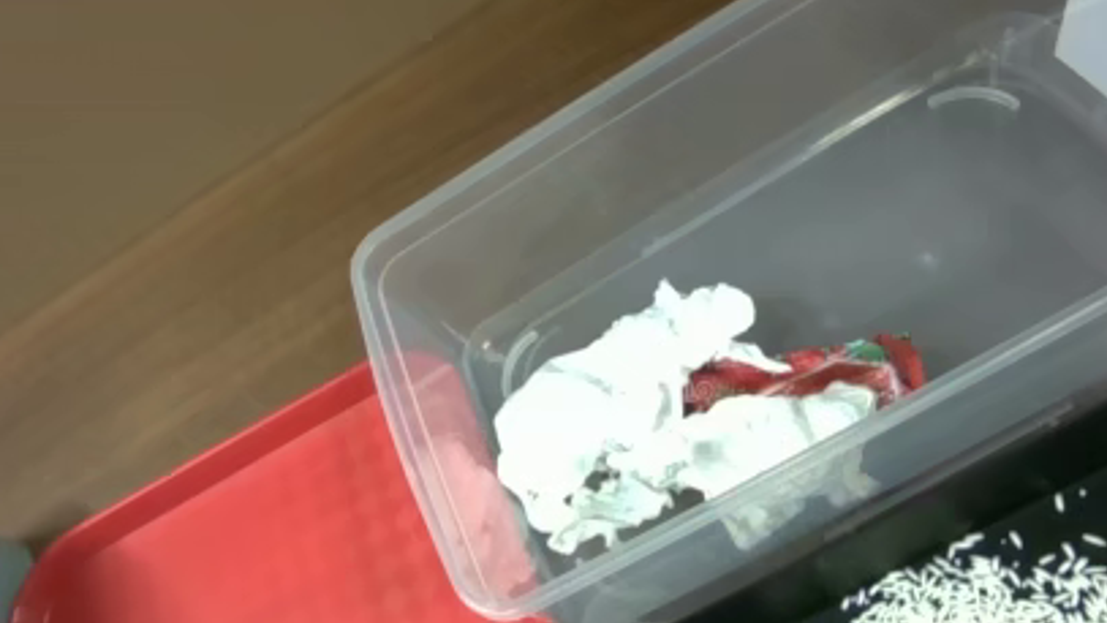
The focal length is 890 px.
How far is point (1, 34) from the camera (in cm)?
50.3
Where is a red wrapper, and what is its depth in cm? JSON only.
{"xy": [879, 365], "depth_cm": 34.4}
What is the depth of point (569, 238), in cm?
42.5
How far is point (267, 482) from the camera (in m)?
0.476
